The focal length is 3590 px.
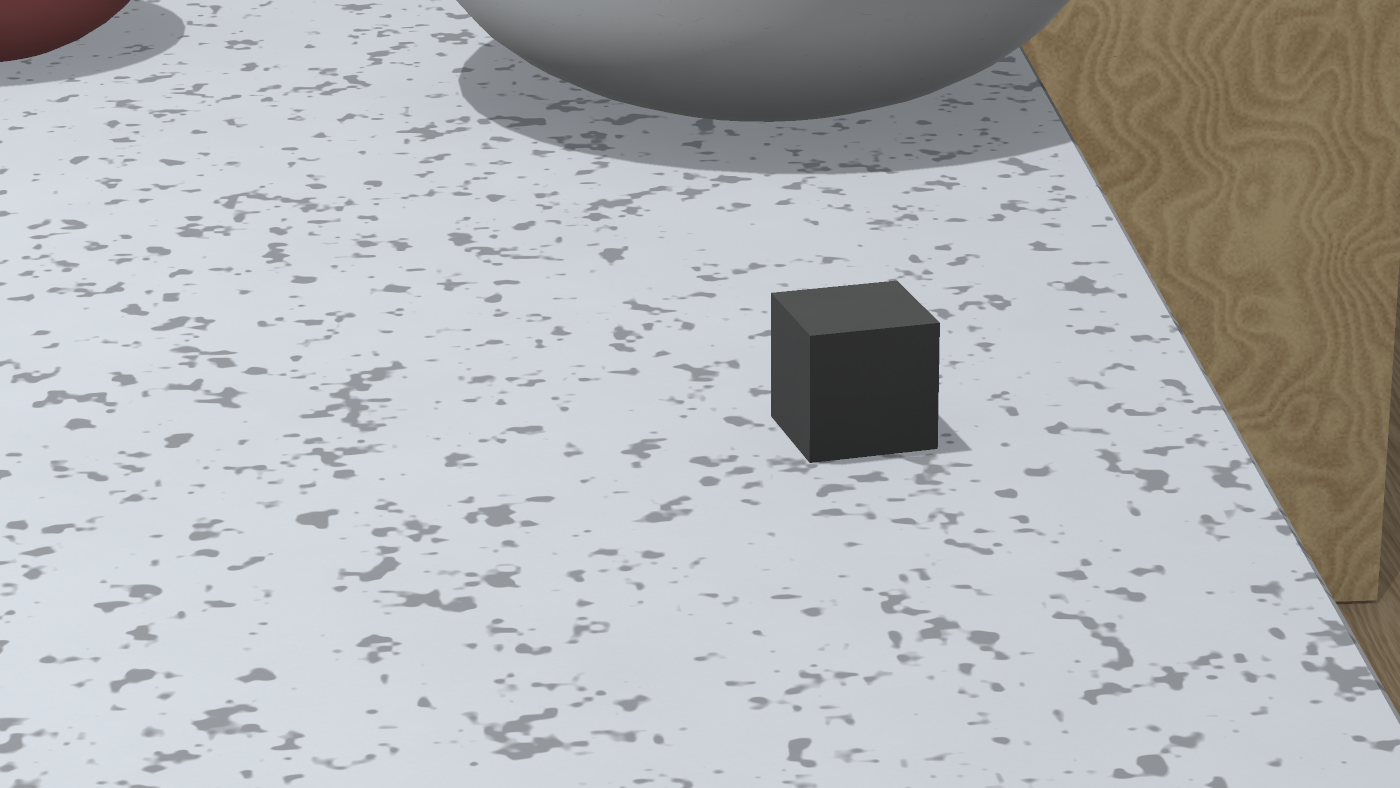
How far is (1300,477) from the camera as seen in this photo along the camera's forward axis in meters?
2.736

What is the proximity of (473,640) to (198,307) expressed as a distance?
0.199 m

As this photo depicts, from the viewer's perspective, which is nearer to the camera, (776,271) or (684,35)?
(776,271)

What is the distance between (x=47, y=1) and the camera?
100.2 centimetres

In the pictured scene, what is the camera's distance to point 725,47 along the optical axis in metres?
0.912

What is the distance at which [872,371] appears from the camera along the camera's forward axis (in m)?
0.734

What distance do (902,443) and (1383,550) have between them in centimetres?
219.8

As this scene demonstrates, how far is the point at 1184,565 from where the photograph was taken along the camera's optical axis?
0.687 m

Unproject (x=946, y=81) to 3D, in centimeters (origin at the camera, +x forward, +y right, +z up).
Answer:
(95.2, 6.5, 8.3)

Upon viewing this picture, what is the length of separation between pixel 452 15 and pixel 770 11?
195 mm

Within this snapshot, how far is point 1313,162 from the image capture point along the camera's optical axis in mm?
2647

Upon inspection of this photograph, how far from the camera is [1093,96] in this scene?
261.8 cm

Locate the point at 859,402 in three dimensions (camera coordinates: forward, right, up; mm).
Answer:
(736, 33, -2)

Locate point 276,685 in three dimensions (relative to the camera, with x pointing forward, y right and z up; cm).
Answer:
(64.0, -7.5, -5.2)

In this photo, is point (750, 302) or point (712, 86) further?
point (712, 86)

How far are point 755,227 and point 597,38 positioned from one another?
76 millimetres

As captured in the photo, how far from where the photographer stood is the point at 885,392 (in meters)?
0.736

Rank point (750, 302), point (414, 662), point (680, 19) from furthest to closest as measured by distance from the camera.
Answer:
1. point (680, 19)
2. point (750, 302)
3. point (414, 662)

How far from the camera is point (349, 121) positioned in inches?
38.25

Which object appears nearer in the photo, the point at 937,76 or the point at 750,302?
the point at 750,302

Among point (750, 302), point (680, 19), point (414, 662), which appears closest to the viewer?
point (414, 662)

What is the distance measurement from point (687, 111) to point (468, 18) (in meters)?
0.141

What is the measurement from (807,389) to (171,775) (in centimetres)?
18.1
